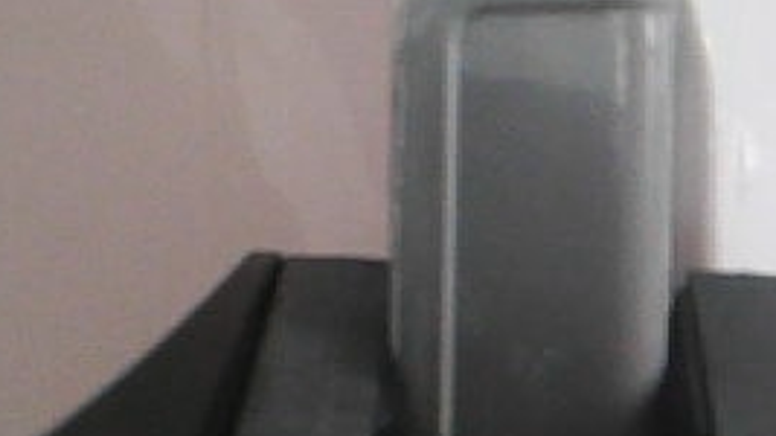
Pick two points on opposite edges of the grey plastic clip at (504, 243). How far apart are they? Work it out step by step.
Physical size ≈ 1.9 cm
Opposite edges: (396, 241), (670, 247)
Size in the image = √((670 − 396)² + (247 − 241)²) = 274 px
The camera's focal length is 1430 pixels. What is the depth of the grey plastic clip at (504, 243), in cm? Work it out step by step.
Distance from the camera = focal length × physical size ÷ size in the image = 1430 × 1.9 ÷ 274 = 9.9 cm
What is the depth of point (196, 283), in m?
0.159
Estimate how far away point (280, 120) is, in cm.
14.8
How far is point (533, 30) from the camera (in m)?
0.101
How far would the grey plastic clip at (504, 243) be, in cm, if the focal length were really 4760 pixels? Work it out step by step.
Distance from the camera = focal length × physical size ÷ size in the image = 4760 × 1.9 ÷ 274 = 33.0 cm
